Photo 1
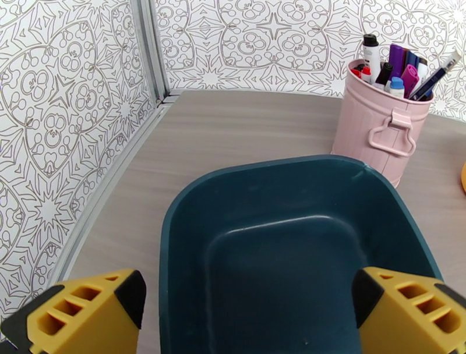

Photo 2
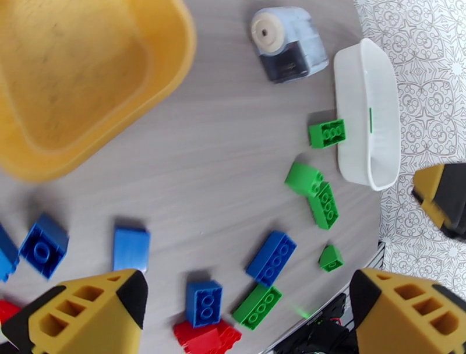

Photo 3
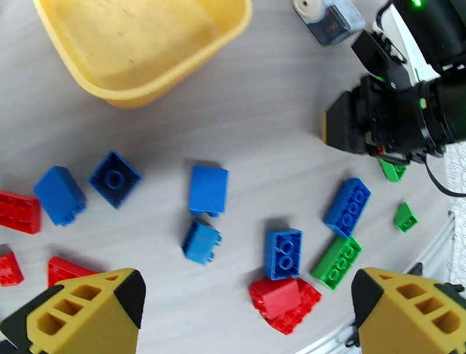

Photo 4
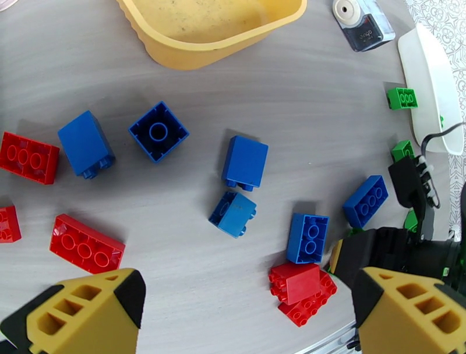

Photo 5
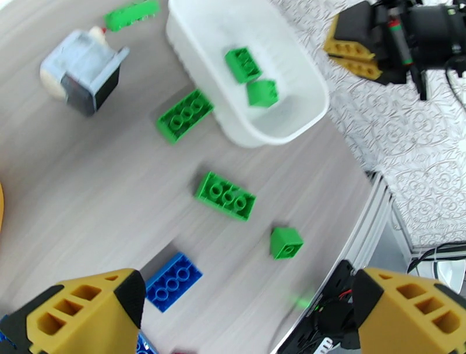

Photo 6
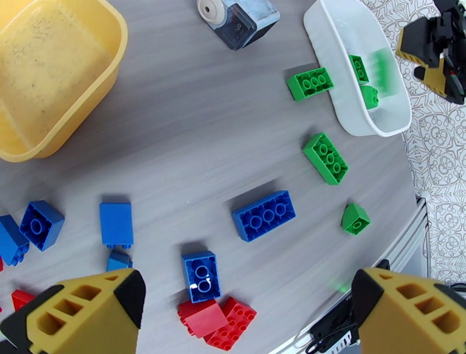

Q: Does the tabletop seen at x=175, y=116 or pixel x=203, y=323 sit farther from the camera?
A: tabletop seen at x=175, y=116
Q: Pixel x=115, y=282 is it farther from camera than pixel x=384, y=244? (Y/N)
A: N.
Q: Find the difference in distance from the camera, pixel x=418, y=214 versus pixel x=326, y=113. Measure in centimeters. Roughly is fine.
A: 12
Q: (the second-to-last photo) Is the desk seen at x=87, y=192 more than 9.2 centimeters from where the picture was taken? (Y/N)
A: Y.
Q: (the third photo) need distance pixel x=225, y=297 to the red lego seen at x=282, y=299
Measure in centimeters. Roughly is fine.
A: 6
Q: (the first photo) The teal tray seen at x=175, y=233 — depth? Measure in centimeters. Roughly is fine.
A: 15
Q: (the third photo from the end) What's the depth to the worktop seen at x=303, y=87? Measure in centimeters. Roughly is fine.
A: 25
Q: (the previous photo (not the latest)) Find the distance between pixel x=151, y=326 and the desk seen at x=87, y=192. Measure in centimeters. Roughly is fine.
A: 16
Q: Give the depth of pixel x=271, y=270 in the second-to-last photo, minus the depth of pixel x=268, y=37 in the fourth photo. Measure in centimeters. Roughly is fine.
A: 6
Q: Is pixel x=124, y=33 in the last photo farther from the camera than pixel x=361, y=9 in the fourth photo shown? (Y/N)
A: N.
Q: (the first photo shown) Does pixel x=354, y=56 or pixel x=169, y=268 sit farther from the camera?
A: pixel x=354, y=56
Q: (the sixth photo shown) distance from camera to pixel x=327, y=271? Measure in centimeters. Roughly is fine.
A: 31
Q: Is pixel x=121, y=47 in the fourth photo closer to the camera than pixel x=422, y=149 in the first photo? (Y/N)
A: Y.
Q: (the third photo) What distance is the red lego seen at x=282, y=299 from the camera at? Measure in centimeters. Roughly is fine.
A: 21
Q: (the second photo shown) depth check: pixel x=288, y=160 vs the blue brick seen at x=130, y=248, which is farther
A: pixel x=288, y=160
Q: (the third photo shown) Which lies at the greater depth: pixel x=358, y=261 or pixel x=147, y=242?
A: pixel x=358, y=261
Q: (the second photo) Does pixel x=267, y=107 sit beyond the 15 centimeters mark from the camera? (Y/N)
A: Y.
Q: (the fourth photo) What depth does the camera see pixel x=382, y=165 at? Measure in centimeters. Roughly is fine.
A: 30
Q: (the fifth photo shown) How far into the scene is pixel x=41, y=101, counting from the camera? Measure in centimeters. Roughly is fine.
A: 19
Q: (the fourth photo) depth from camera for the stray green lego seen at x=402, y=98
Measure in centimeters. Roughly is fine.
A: 30
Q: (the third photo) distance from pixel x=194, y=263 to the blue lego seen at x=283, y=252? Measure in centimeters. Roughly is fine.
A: 9
